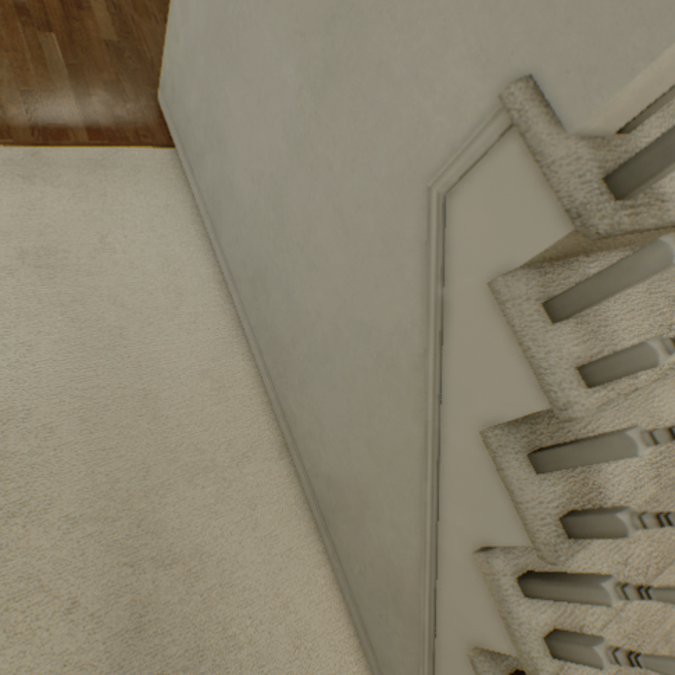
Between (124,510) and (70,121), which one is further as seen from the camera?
(70,121)

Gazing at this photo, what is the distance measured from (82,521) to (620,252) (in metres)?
1.71

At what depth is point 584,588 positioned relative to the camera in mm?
888

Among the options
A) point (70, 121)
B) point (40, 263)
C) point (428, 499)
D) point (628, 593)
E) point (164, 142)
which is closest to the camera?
point (628, 593)

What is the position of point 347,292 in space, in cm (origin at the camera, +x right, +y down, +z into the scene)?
(2, -13, 130)

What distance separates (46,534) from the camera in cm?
132

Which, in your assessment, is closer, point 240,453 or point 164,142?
point 240,453

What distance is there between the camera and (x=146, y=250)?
1.90 m

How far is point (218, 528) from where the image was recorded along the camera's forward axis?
5.15 feet

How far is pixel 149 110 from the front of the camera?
7.32 ft

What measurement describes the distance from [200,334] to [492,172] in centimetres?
135

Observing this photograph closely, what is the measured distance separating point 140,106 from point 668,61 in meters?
2.24

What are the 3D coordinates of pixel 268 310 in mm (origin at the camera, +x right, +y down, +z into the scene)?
(-277, -101, 1732)

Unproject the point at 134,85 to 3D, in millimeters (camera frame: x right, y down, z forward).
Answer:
(-1041, -1269, 2253)

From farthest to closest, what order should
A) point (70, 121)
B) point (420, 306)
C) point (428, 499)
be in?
point (70, 121) > point (428, 499) > point (420, 306)

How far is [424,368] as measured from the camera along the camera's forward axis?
3.59 ft

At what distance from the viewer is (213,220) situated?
6.59ft

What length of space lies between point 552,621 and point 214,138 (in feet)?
6.35

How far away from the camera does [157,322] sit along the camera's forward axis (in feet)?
5.87

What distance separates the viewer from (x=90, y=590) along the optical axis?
131 cm

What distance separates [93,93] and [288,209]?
1415 mm

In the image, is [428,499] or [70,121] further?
[70,121]

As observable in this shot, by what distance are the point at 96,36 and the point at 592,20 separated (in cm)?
248
